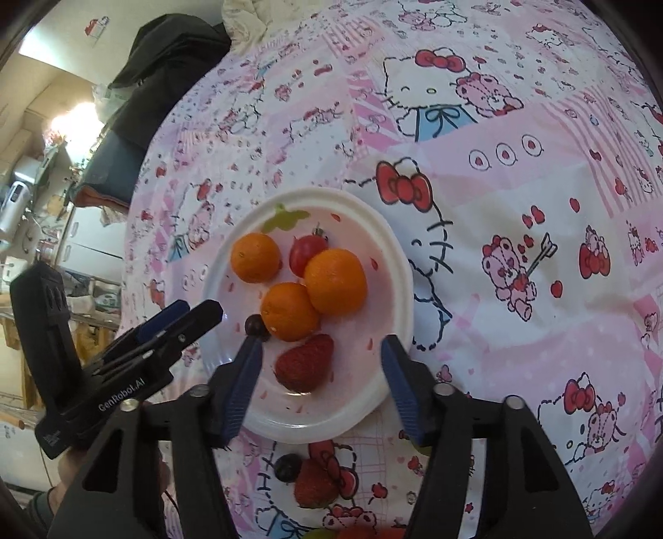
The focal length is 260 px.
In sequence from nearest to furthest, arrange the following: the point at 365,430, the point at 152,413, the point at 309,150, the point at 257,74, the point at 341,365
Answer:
the point at 152,413, the point at 365,430, the point at 341,365, the point at 309,150, the point at 257,74

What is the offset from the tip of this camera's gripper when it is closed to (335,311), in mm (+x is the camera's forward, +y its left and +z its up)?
(31, -8, 14)

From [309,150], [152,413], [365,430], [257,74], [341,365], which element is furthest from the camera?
[257,74]

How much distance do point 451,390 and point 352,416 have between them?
8.5 cm

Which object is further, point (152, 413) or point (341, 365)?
point (341, 365)

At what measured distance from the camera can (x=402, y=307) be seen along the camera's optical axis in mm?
141

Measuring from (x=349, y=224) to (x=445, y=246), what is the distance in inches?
2.78

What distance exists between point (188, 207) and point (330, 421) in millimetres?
325

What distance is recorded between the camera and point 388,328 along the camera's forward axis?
154 millimetres

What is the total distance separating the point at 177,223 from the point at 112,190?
25.4 cm

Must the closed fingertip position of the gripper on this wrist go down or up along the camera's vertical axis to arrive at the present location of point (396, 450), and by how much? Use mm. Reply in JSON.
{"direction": "down", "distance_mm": 76}

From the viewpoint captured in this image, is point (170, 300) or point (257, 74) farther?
point (257, 74)

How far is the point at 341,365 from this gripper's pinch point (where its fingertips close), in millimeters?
53

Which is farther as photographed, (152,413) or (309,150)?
(309,150)

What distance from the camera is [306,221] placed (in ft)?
0.688

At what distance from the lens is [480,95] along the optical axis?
0.132m

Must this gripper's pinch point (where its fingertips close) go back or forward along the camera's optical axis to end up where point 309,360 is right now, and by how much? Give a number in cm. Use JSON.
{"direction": "forward", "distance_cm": 3.2}

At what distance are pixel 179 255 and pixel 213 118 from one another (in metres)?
0.269

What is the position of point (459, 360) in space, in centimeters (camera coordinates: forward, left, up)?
(12.3, -7.8, -4.8)

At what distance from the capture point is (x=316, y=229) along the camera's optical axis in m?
0.205

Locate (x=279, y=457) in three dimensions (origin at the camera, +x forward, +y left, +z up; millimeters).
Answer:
(174, 36, -154)

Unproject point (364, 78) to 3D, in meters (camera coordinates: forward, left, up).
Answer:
(0.208, -0.045, 0.208)

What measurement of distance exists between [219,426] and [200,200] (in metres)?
0.311

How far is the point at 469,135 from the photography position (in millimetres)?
136

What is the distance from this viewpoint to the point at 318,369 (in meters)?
0.160

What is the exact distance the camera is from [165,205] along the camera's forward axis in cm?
34.0

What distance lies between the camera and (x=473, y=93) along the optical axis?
0.136m
